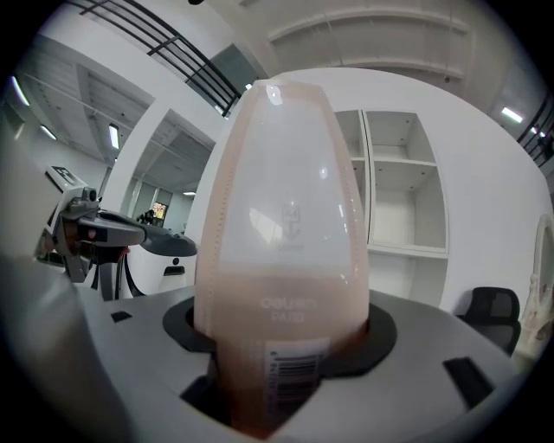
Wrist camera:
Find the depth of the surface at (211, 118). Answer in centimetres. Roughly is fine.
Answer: 142
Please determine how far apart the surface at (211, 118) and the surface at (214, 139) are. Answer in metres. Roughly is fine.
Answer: 0.31
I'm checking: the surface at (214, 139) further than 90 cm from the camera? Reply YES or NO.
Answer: YES.
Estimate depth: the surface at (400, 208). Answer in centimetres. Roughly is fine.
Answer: 49
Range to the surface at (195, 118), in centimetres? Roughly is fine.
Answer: 122
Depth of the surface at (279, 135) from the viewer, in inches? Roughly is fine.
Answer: 3
